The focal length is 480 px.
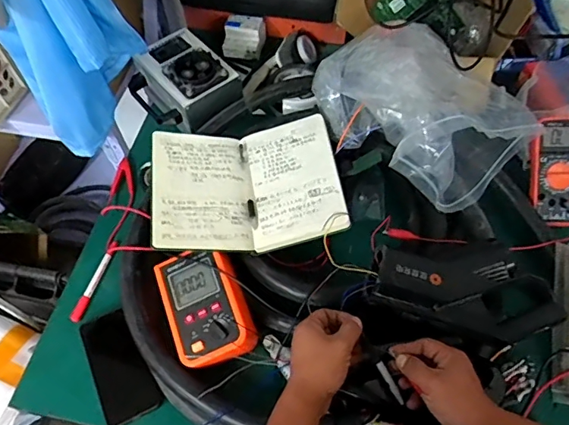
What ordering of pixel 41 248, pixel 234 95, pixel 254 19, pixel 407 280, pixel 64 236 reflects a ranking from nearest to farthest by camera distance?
pixel 407 280 < pixel 234 95 < pixel 254 19 < pixel 41 248 < pixel 64 236

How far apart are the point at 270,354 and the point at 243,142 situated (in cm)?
33.9

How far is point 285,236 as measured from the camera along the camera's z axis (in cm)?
69.1

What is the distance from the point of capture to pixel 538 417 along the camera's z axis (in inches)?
25.19

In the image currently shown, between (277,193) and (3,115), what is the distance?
29.84 inches

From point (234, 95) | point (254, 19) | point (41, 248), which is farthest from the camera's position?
point (41, 248)

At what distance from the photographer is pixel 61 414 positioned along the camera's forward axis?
666 mm

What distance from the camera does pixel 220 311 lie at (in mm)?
645

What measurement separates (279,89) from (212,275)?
38.0 centimetres

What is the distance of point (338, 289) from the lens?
68.5cm

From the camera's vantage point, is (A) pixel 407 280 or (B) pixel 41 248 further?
(B) pixel 41 248

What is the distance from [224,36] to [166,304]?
1.994ft

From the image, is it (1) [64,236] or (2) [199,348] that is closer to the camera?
(2) [199,348]

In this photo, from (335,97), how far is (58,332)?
560 mm

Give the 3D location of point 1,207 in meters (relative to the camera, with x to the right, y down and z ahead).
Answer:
(-0.955, -0.015, 1.619)

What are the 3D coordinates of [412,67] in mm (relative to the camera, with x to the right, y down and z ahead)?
(179, -203, 673)

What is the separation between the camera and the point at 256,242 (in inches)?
27.33

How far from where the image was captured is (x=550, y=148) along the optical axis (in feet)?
2.494

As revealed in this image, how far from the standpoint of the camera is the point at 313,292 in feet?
2.191

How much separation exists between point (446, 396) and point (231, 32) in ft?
2.670

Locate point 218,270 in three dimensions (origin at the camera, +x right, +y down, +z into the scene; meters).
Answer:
(-0.091, 0.080, 0.667)

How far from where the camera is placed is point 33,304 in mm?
1106

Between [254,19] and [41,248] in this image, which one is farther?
[41,248]
